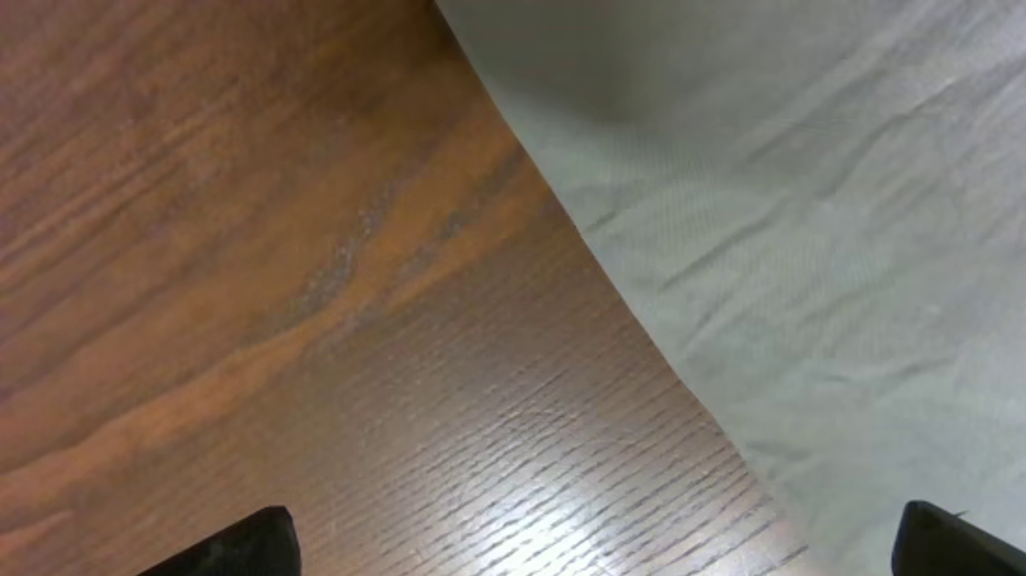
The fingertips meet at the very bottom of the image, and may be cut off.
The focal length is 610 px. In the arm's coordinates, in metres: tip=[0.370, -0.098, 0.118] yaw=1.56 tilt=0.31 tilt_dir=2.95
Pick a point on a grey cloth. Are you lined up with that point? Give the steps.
Grey cloth: at (872, 179)
Where the gripper would land: (573, 387)
Offset right in the image: about 0.094 m
Offset up in the image: about 0.071 m
Image right, in the arm's axes = (cos(yaw), sin(yaw)) = (cos(1.56), sin(1.56)) = (0.011, 1.000)
Image up, in the arm's axes = (-sin(yaw), cos(yaw)) = (-1.000, 0.011)
Move = offset right * image right + offset up * image up = 0.094 * (0.011, 1.000) + 0.071 * (-1.000, 0.011) = (-0.070, 0.095) m
New position = tip + move = (0.370, -0.098) + (-0.070, 0.095) = (0.300, -0.003) m
Length of the move = sqrt((-0.070)^2 + 0.095^2) = 0.118 m
Lined up (within 0.02 m)? 0.118 >= 0.02, so no
